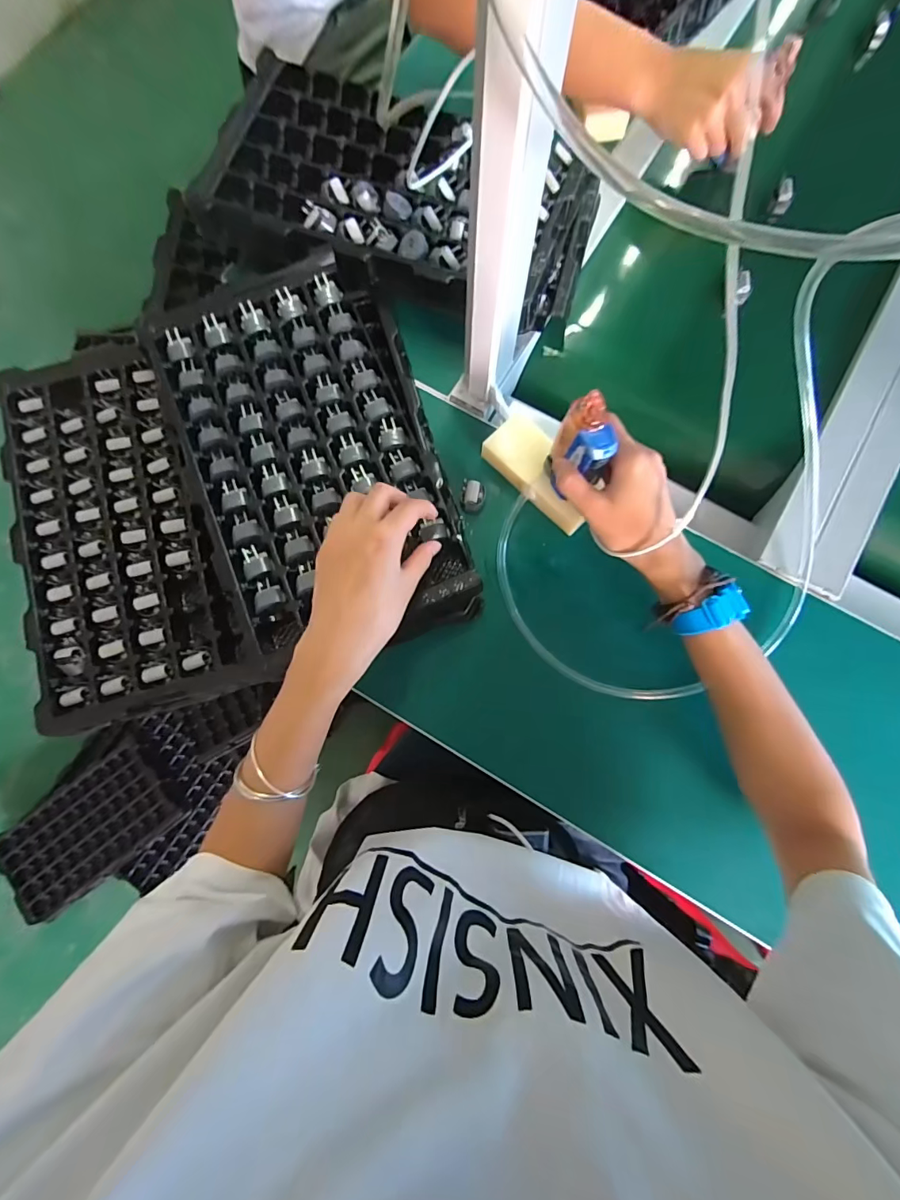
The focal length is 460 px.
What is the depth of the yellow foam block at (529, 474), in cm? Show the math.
Edges: (488, 436), (583, 523)
True size ≈ 12.2 cm
Size in the image = √((583 - 488)² + (523 - 436)²) = 129 px
Distance = focal length × true size / size in the image = 460 × 12.2 / 129 = 43.5 cm
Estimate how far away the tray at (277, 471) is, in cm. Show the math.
Edges: (274, 273), (395, 641)
True size ≈ 35.6 cm
Size in the image = √((395 - 274)² + (641 - 273)²) = 387 px
Distance = focal length × true size / size in the image = 460 × 35.6 / 387 = 42.3 cm
